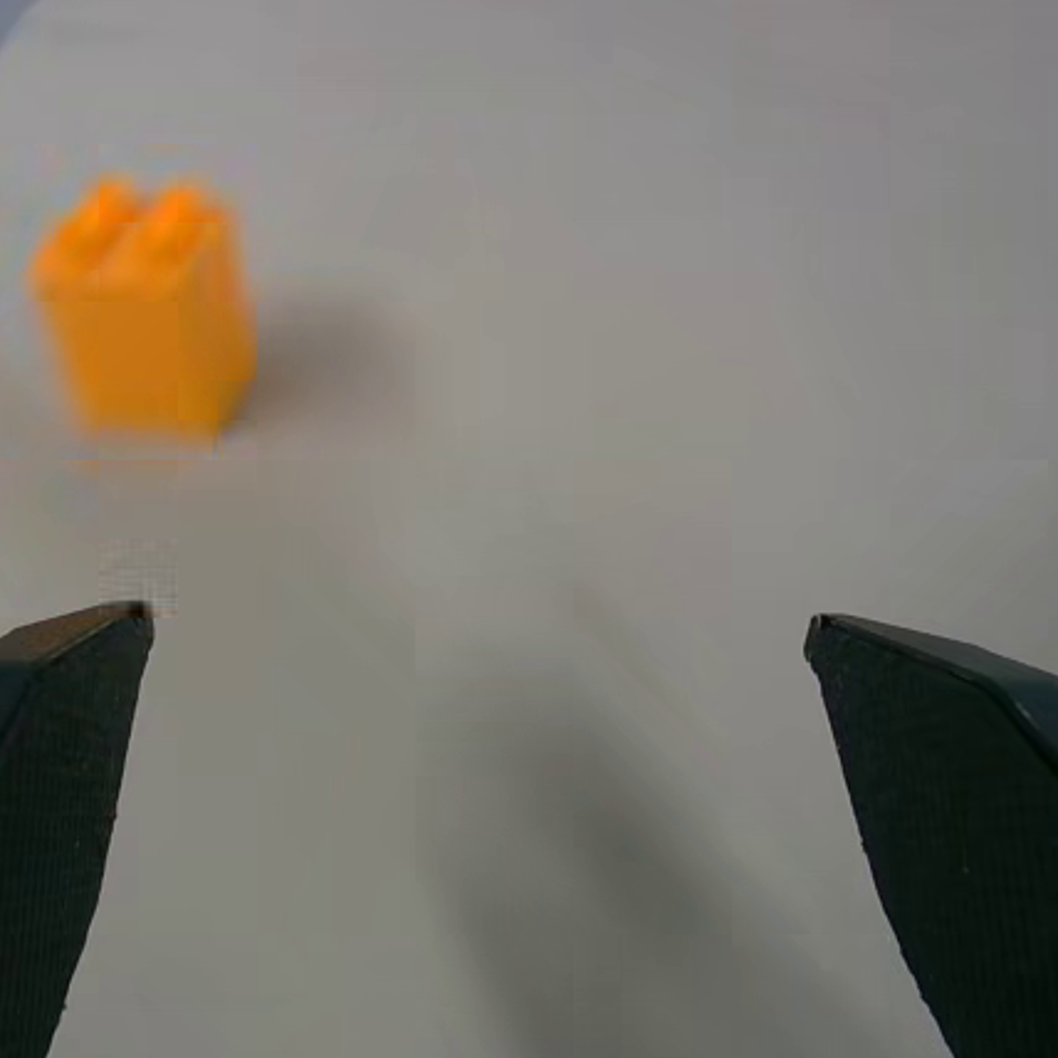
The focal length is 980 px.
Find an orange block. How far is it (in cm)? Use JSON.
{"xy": [137, 283], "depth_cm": 18.6}
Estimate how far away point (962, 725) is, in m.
0.08
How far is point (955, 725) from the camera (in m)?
0.08
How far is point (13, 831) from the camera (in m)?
0.07
